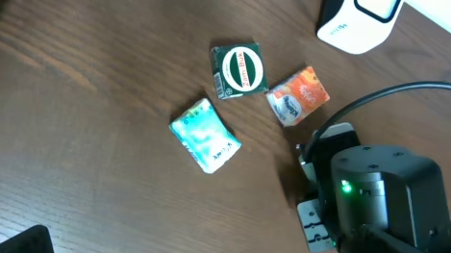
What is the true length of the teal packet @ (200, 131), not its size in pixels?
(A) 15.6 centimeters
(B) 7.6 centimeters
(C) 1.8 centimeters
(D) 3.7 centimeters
B

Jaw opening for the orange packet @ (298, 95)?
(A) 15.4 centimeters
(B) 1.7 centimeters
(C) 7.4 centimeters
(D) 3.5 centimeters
C

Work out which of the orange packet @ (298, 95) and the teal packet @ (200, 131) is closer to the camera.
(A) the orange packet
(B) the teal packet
B

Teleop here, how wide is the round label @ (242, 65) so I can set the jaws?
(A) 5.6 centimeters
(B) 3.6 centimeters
A

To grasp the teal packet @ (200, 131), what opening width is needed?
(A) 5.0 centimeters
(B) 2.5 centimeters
A

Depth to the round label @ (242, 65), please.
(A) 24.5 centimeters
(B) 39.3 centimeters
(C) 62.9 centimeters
B

